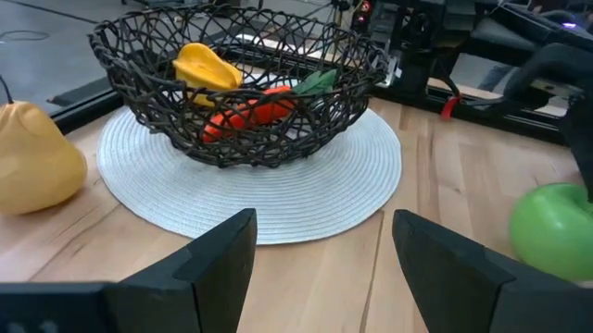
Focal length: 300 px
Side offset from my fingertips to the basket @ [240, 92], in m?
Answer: 0.057 m left
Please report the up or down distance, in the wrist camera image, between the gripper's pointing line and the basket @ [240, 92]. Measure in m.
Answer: 0.031 m up
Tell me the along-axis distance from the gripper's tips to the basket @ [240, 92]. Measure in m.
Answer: 0.148 m
